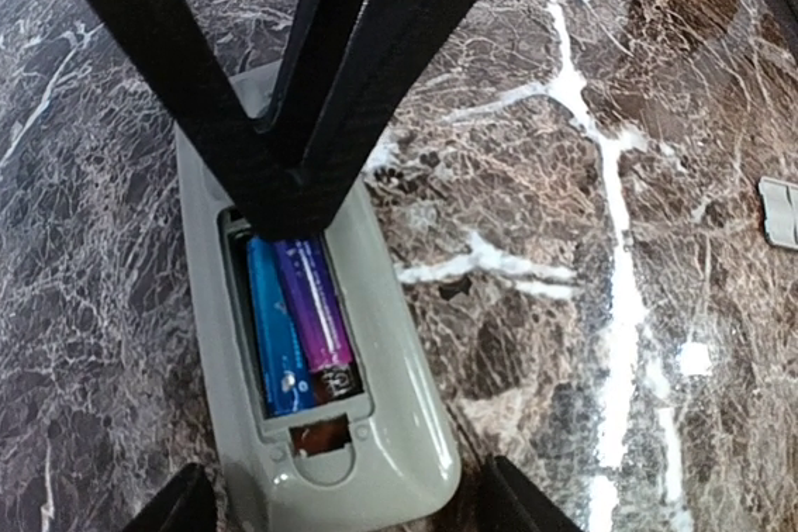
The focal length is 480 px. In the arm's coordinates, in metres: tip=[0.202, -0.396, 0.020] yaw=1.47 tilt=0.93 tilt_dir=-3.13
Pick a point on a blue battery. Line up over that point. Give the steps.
Blue battery: at (266, 328)
Where the gripper would land: (347, 485)
Error right in the image ≈ -0.015 m
Error up in the image ≈ 0.034 m
Image right, in the arm's axes = (cos(yaw), sin(yaw)) = (cos(1.47), sin(1.47)) = (0.101, 0.995)
Image up, in the arm's axes = (-sin(yaw), cos(yaw)) = (-0.995, 0.101)
Move = error right · image right + error up · image up = -0.015 · (0.101, 0.995) + 0.034 · (-0.995, 0.101) = (-0.035, -0.011) m
Target = tip + move = (0.202, -0.396) + (-0.035, -0.011) = (0.167, -0.407) m
Distance to move = √((-0.035)² + (-0.011)²) = 0.037 m
Lined up already (within 0.02 m)? 0.037 ≥ 0.02, so no
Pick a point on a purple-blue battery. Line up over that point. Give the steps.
Purple-blue battery: at (321, 314)
Where the gripper would land: (347, 485)
Error right in the image ≈ -0.003 m
Error up in the image ≈ 0.035 m
Image right, in the arm's axes = (cos(yaw), sin(yaw)) = (cos(1.47), sin(1.47)) = (0.101, 0.995)
Image up, in the arm's axes = (-sin(yaw), cos(yaw)) = (-0.995, 0.101)
Move = error right · image right + error up · image up = -0.003 · (0.101, 0.995) + 0.035 · (-0.995, 0.101) = (-0.035, 0.001) m
Target = tip + move = (0.202, -0.396) + (-0.035, 0.001) = (0.167, -0.395) m
Distance to move = √((-0.035)² + 0.001²) = 0.035 m
Lined up already (within 0.02 m)? 0.035 ≥ 0.02, so no
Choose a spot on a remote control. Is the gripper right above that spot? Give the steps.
Remote control: at (362, 455)
Where the gripper would land: (347, 485)
Error right in the image ≈ 0.005 m
Error up in the image ≈ 0.007 m
Image right, in the arm's axes = (cos(yaw), sin(yaw)) = (cos(1.47), sin(1.47)) = (0.101, 0.995)
Image up, in the arm's axes = (-sin(yaw), cos(yaw)) = (-0.995, 0.101)
Move = error right · image right + error up · image up = 0.005 · (0.101, 0.995) + 0.007 · (-0.995, 0.101) = (-0.006, 0.006) m
Target = tip + move = (0.202, -0.396) + (-0.006, 0.006) = (0.196, -0.390) m
Distance to move = √((-0.006)² + 0.006²) = 0.008 m
Lined up (within 0.02 m)? 0.008 < 0.02, so yes
